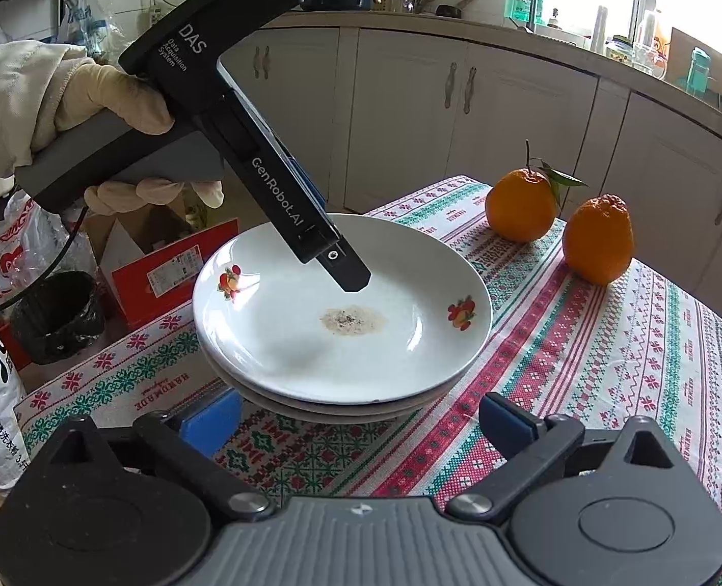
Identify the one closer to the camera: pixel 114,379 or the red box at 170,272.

pixel 114,379

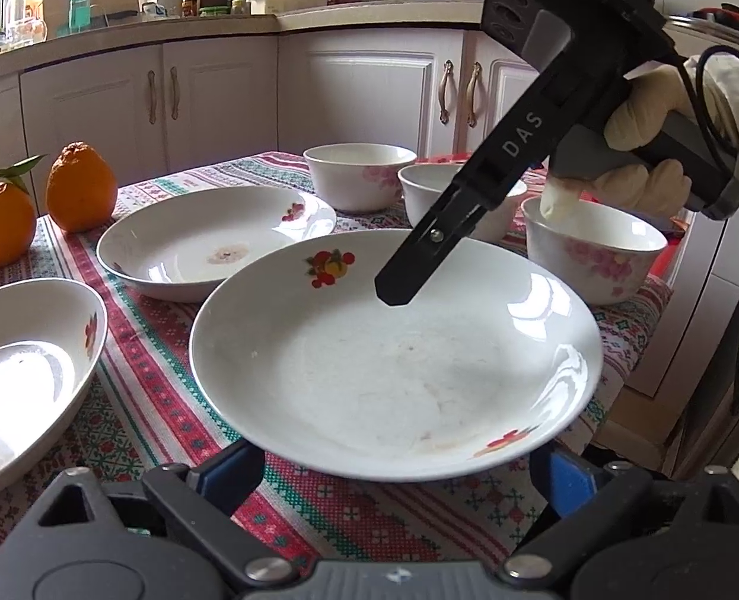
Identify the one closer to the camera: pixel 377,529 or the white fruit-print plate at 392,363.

pixel 377,529

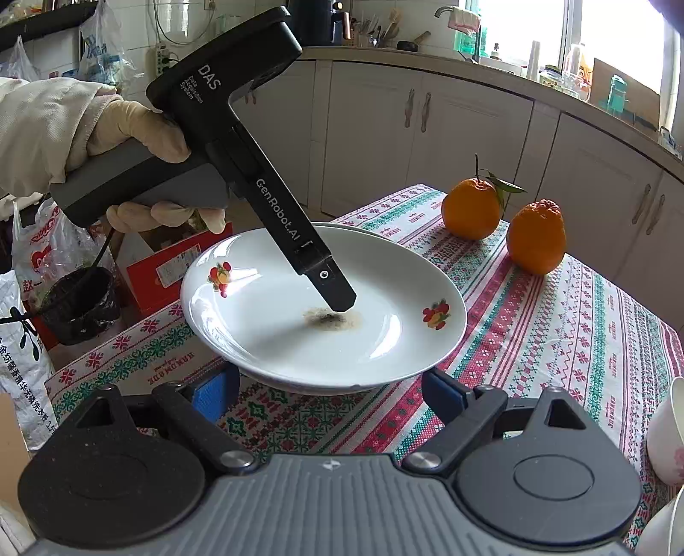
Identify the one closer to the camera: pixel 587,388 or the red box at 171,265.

pixel 587,388

